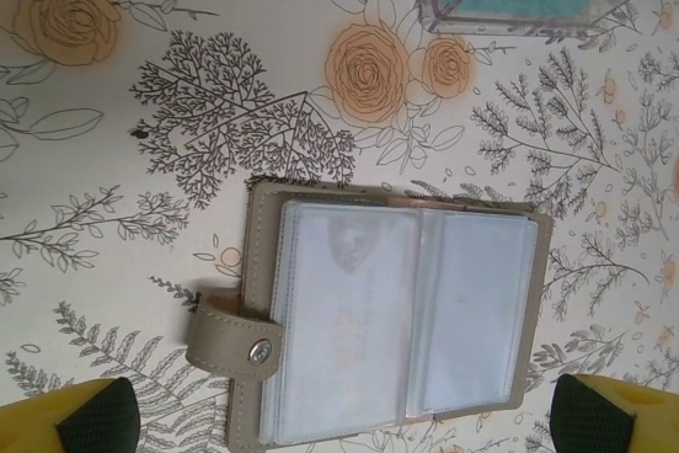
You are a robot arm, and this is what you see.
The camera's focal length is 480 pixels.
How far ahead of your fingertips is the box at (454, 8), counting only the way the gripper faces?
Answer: 14.1 cm
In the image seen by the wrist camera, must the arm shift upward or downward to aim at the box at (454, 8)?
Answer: up
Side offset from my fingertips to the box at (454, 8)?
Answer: 4.6 cm right
